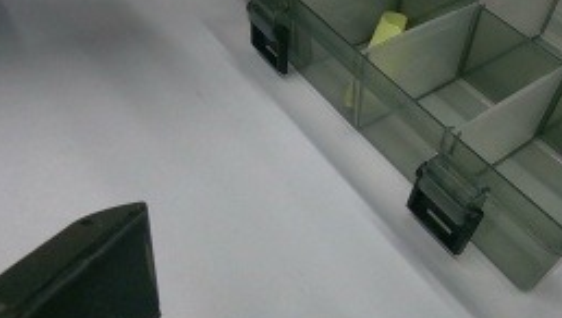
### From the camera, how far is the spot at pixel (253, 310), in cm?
Close to 15.9 cm.

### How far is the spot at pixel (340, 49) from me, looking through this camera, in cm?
Depth: 18.4 cm.

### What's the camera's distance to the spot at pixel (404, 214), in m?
Roughly 0.179 m.

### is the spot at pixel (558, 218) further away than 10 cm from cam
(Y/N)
Y

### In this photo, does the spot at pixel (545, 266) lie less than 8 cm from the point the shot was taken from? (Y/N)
N

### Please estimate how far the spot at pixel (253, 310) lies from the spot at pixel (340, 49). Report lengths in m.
That's roughly 0.102 m.

